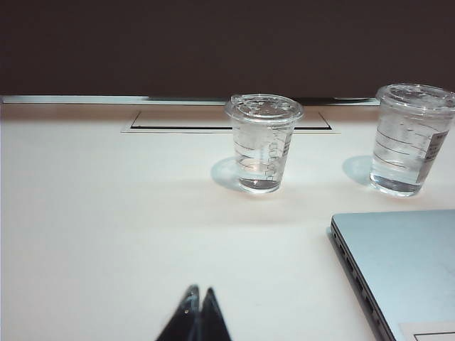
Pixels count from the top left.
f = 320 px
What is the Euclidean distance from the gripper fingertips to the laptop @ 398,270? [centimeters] From the fingertips, the distance to the laptop @ 398,270 comes to 24.3 centimeters.
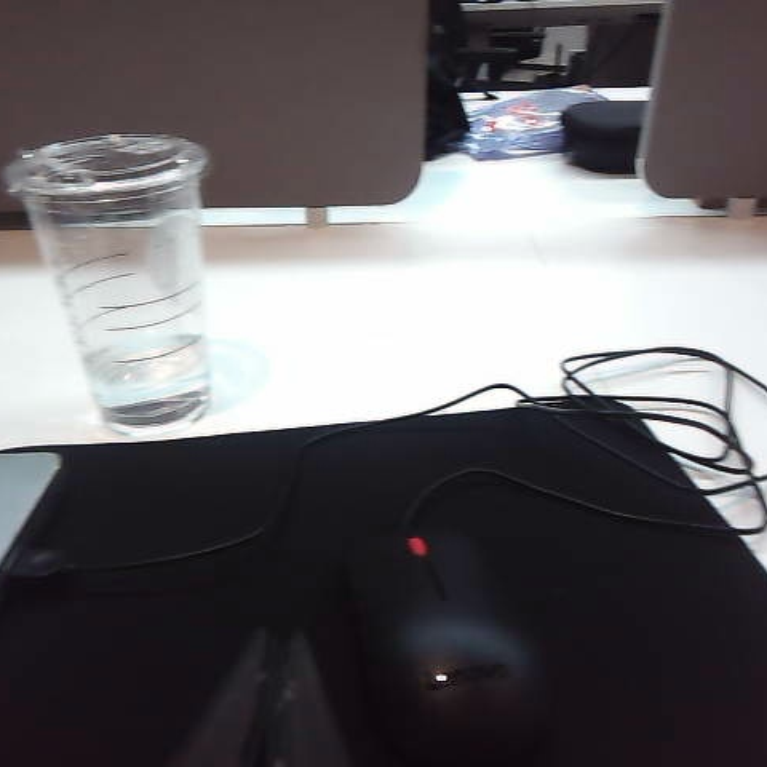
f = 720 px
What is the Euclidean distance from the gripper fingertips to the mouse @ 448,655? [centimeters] From the fingertips, the distance to the mouse @ 448,655 comes to 15.1 centimeters.
